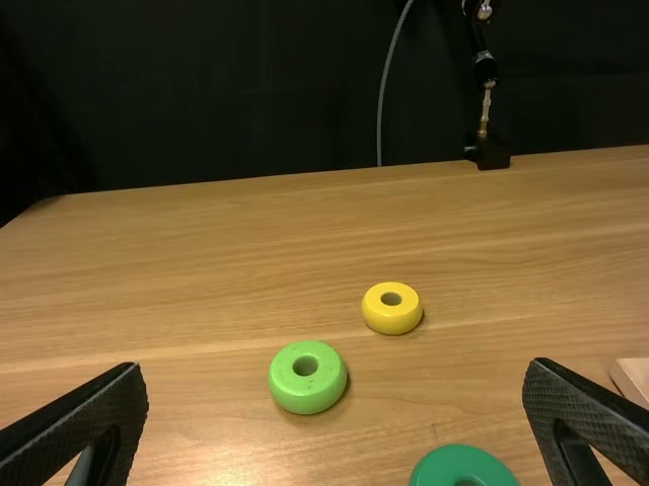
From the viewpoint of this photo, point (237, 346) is 309 mm away.
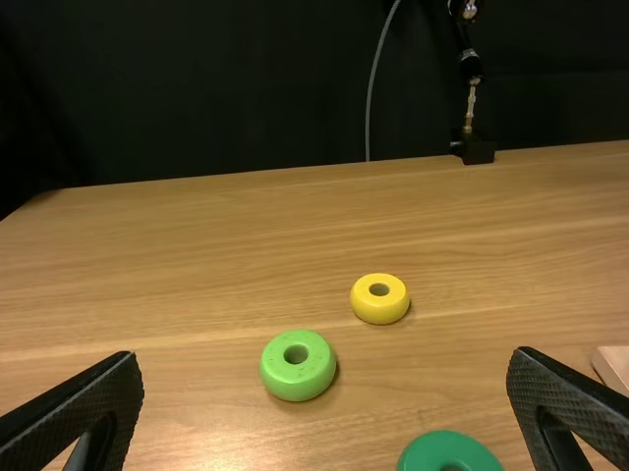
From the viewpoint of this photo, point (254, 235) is 441 mm away.
